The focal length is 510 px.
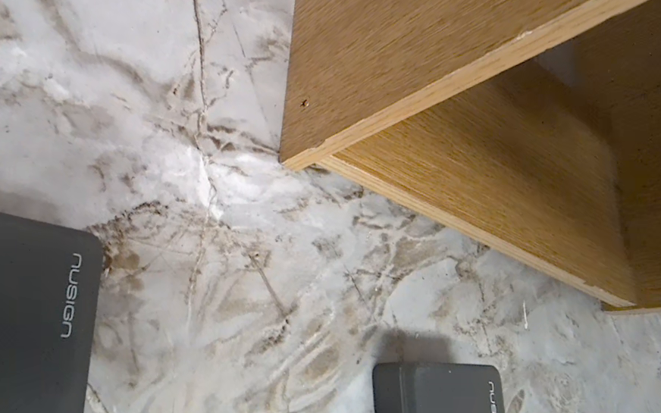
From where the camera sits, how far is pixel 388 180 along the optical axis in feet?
0.941

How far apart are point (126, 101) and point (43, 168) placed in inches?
1.98

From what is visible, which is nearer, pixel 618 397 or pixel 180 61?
pixel 180 61

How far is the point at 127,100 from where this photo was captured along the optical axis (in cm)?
21.4

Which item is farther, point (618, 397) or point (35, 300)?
point (618, 397)

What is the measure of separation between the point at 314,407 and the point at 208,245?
3.45 inches

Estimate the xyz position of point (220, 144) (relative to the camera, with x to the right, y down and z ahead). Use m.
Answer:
(-0.055, -0.028, 0.245)

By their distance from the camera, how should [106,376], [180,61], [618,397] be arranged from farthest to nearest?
[618,397] > [180,61] > [106,376]

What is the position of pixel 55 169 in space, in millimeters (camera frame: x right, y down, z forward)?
(-109, -14, 183)

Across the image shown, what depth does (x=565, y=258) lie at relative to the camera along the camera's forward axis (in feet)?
1.281

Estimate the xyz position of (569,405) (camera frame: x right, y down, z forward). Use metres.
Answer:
(0.148, 0.124, 0.398)

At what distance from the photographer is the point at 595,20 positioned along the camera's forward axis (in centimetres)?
16.9

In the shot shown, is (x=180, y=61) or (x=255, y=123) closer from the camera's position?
(x=180, y=61)

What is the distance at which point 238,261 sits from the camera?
235mm

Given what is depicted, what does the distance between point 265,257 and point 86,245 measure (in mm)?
101

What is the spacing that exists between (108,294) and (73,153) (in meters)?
0.057

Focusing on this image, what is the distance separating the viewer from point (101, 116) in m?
0.203

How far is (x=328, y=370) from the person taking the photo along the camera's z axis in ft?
0.848

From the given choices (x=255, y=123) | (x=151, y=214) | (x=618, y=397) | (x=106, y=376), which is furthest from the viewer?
(x=618, y=397)

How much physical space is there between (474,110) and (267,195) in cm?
16.4

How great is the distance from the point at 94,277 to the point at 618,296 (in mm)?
378

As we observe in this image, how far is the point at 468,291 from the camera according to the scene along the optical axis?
1.153 feet

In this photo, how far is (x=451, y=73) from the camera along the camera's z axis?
7.56 inches
